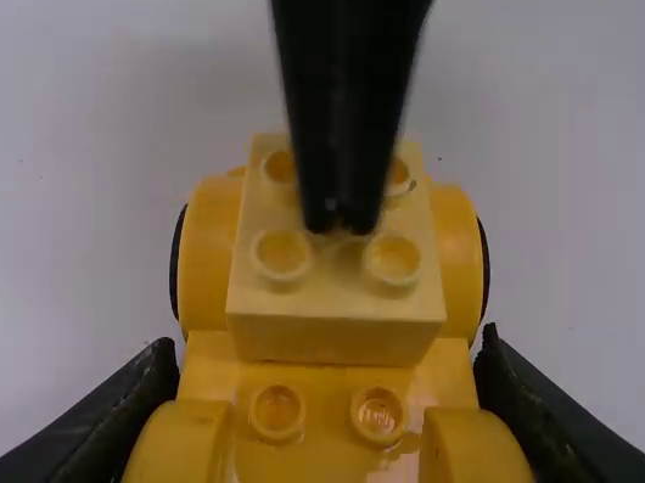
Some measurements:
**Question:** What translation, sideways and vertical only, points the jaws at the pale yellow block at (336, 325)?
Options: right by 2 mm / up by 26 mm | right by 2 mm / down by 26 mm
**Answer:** right by 2 mm / up by 26 mm

